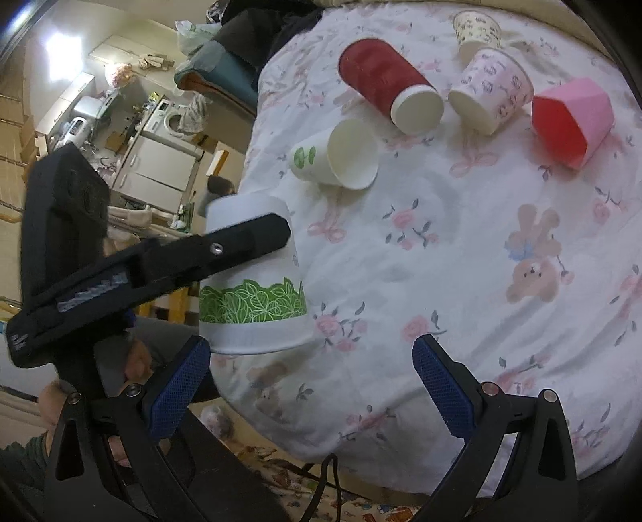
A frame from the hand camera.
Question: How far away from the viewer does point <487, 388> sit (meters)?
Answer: 0.061 meters.

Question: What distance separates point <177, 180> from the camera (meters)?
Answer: 2.217 meters or so.

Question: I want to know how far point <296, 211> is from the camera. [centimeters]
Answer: That's 29.7 centimeters.

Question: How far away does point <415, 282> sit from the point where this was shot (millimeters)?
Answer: Maybe 187 millimeters.

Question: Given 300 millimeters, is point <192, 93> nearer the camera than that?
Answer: no

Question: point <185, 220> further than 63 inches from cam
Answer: yes

